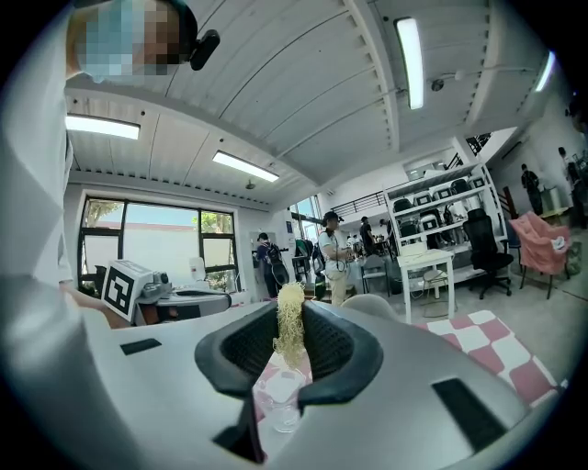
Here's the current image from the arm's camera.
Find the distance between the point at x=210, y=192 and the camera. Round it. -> 3.0 metres
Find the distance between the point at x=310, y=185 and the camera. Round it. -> 3.5 metres
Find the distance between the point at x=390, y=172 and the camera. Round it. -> 5.9 metres
